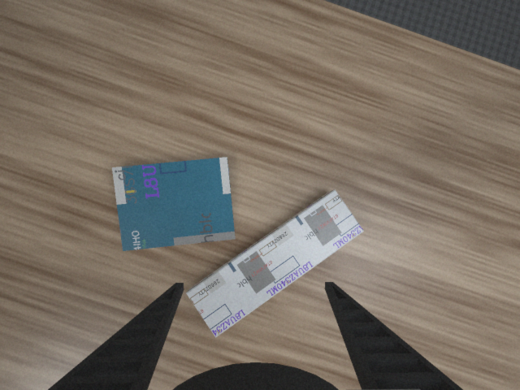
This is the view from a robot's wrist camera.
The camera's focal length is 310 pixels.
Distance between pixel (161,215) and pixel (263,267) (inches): 3.3
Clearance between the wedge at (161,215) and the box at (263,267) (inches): 0.4
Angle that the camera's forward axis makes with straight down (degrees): 6
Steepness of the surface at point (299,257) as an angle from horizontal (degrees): 0
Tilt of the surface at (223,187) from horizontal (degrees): 9
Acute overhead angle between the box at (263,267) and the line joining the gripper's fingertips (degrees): 34
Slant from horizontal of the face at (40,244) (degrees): 0
